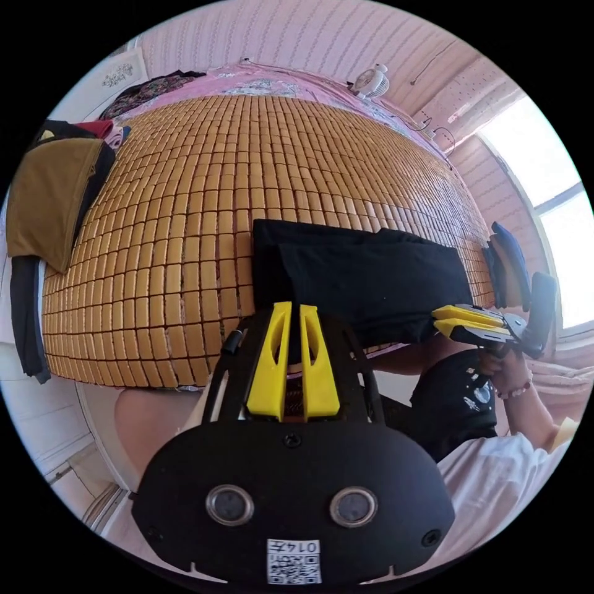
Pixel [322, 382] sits 70 millimetres from the camera.
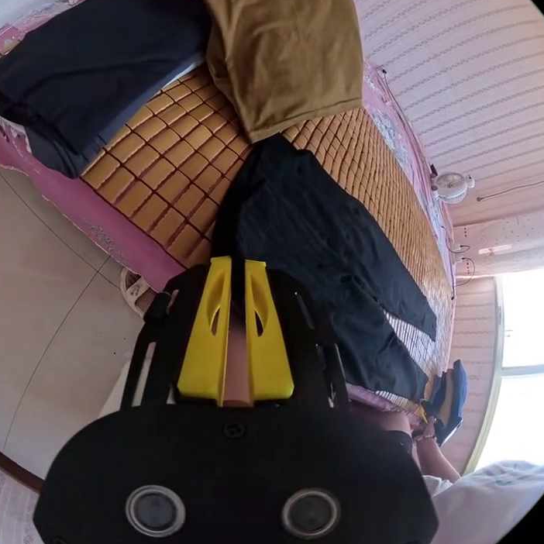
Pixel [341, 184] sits 443 millimetres from the camera.
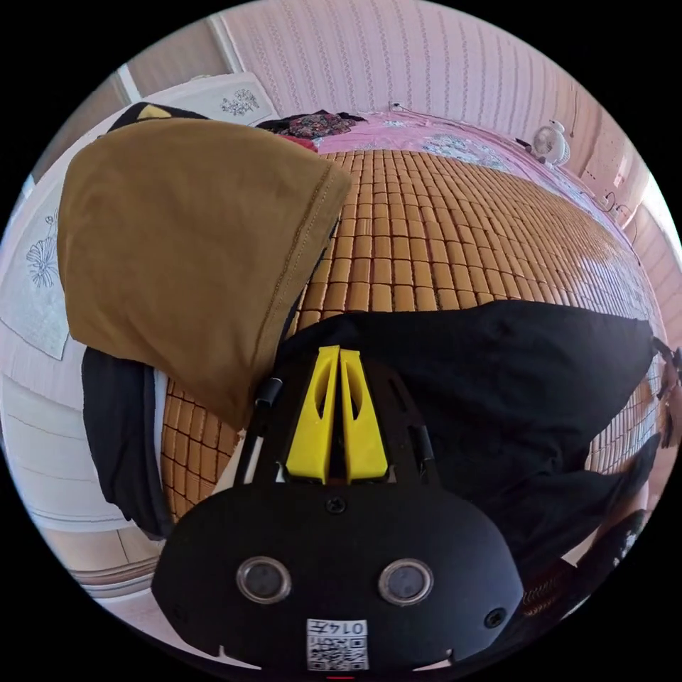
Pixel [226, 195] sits 99 millimetres from the camera.
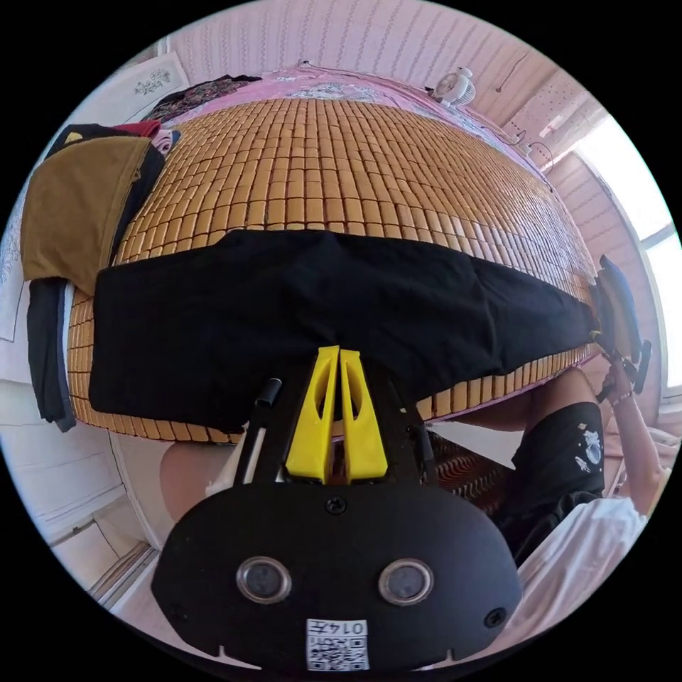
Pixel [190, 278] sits 173 millimetres from the camera.
